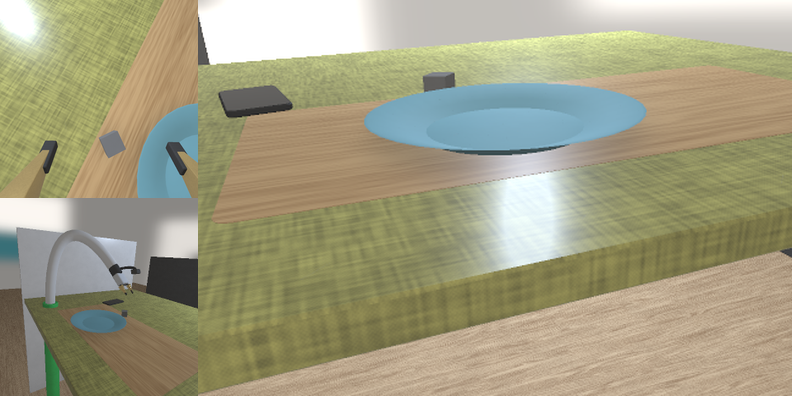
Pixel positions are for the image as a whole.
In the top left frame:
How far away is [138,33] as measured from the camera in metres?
0.268

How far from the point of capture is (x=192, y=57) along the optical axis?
0.267 metres

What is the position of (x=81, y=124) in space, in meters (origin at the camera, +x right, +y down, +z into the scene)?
(-0.031, 0.044, 0.218)

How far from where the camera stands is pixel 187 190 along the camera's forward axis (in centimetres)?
20.7

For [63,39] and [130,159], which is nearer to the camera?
[130,159]

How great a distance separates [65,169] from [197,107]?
24.9cm

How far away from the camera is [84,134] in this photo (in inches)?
8.49

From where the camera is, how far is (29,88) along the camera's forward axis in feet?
0.735

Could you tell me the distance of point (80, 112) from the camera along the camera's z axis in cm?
22.3

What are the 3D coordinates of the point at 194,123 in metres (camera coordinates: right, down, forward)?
(0.172, 0.043, 0.226)

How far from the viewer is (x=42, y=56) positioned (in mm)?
238

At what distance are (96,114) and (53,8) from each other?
0.237 meters

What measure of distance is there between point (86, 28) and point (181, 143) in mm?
284

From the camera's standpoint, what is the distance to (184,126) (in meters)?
0.223

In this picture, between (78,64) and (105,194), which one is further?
(78,64)

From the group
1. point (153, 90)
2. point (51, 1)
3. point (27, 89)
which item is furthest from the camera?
point (51, 1)

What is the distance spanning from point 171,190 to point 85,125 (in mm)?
176
